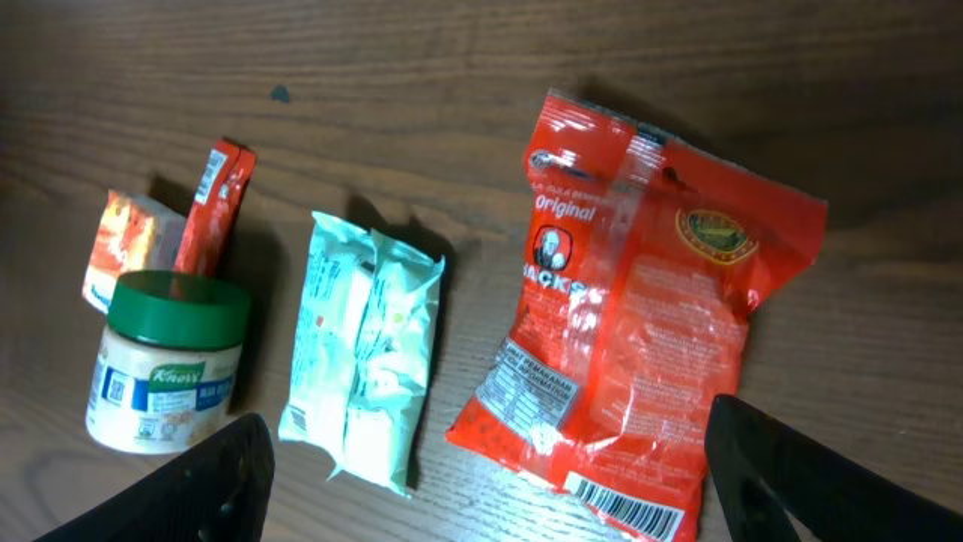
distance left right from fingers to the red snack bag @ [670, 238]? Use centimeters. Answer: right by 6.7
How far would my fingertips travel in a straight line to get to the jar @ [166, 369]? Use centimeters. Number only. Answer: 21.1
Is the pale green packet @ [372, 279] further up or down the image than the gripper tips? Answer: up
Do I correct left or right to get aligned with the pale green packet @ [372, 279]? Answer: left
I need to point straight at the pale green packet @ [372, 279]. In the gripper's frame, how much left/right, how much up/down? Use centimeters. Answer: left by 4.9, down by 2.8
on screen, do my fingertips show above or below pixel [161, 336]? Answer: below
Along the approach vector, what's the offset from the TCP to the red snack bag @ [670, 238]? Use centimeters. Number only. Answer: 8.8
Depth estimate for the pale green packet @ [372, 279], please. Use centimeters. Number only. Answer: 22.7
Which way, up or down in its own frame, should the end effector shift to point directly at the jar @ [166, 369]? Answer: down
